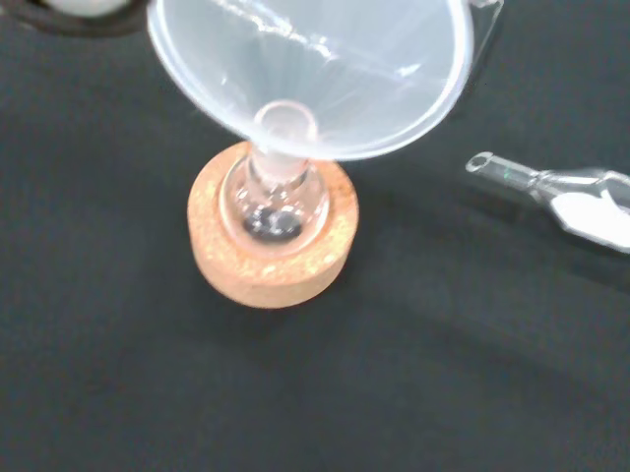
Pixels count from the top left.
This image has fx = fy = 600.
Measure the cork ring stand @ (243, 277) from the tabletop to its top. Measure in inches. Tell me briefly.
The cork ring stand @ (243, 277) stands 1.2 inches high.

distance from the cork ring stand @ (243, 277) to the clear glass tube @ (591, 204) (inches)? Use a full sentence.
The cork ring stand @ (243, 277) and the clear glass tube @ (591, 204) sit about 7.4 inches from each other.

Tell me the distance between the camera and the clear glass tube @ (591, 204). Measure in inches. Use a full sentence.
The clear glass tube @ (591, 204) has a depth from the camera of 12.5 inches.

